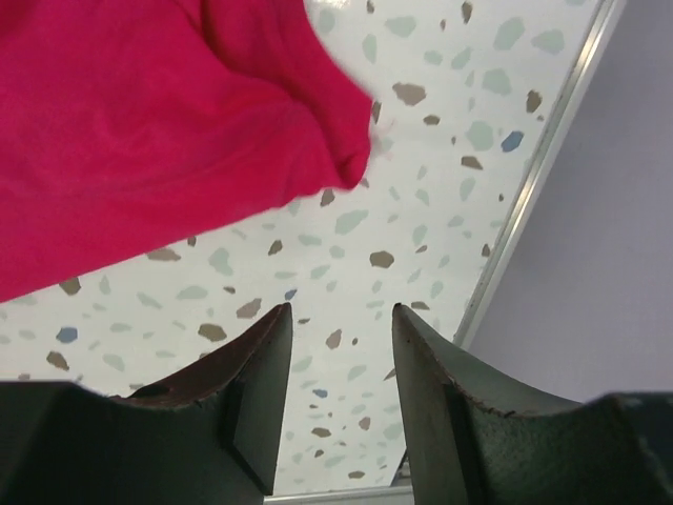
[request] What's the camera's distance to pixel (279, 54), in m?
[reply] 0.212
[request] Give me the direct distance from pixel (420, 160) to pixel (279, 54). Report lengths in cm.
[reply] 10.7
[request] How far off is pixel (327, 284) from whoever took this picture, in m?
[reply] 0.305
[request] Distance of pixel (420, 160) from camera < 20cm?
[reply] No
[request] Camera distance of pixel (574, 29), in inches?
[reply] 9.5
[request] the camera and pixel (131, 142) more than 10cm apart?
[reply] Yes
